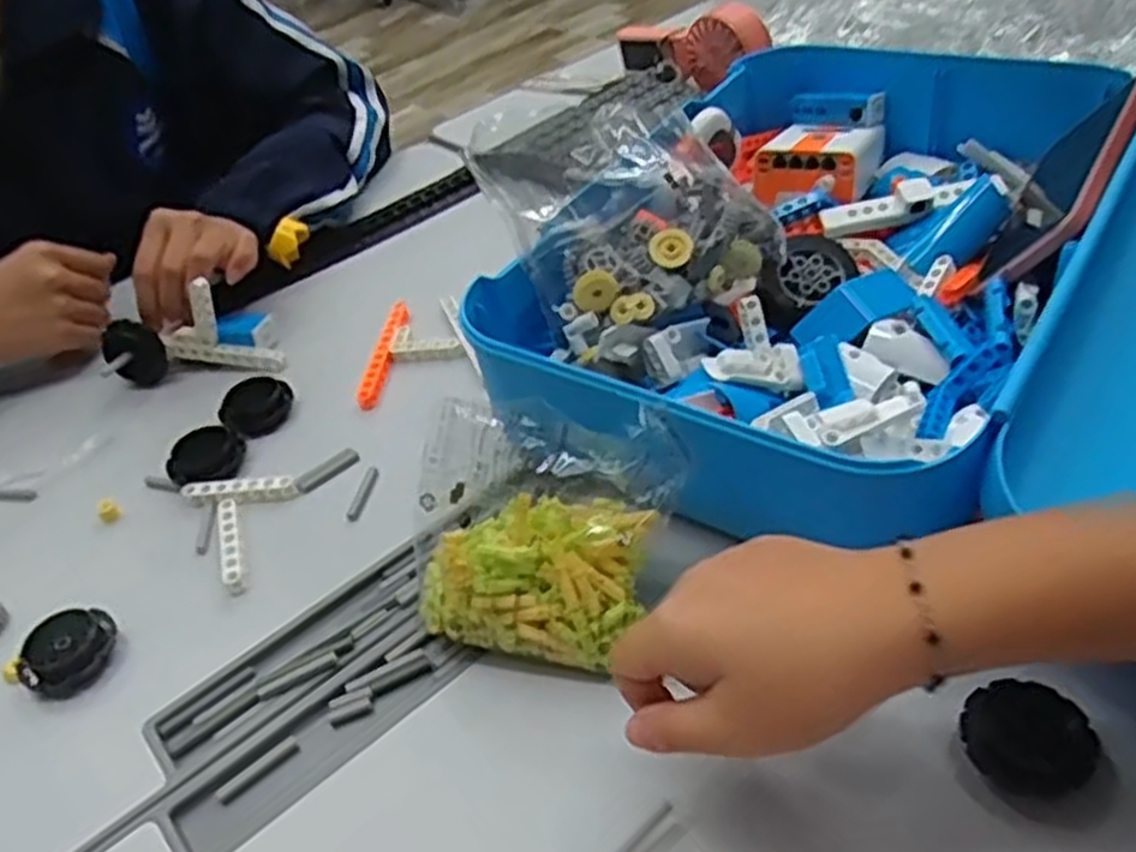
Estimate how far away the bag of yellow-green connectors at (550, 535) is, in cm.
44.1
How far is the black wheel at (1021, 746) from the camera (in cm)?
38.1
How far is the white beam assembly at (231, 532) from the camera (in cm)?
54.9
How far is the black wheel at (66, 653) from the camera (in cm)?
49.0
